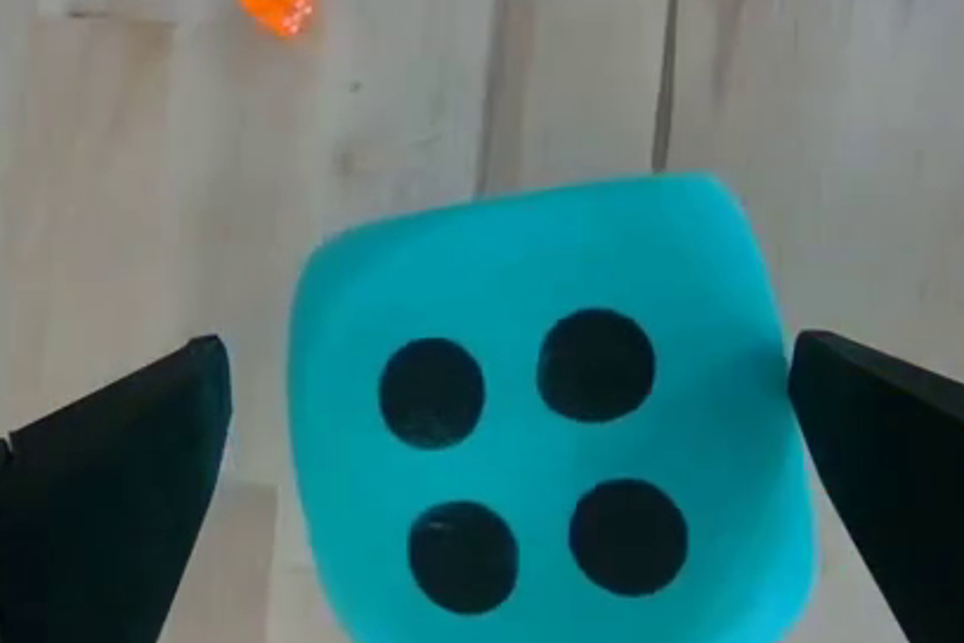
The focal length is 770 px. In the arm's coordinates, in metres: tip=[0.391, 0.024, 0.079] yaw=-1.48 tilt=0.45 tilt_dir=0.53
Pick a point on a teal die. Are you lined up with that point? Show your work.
Teal die: at (544, 431)
Where the gripper would land: (539, 377)
Error right in the image ~ 0.001 m
Error up in the image ~ -0.007 m
Image right, in the arm's axes = (cos(yaw), sin(yaw)) = (cos(-1.48), sin(-1.48)) = (0.091, -0.996)
Image up, in the arm's axes = (-sin(yaw), cos(yaw)) = (0.996, 0.091)
Move = error right * image right + error up * image up = 0.001 * (0.091, -0.996) + (-0.007) * (0.996, 0.091) = (-0.007, -0.002) m
New position = tip + move = (0.391, 0.024) + (-0.007, -0.002) = (0.384, 0.022) m
Length of the move = sqrt((-0.007)**2 + (-0.002)**2) = 0.007 m
Lined up (within 0.02 m)? 0.007 < 0.02, so yes
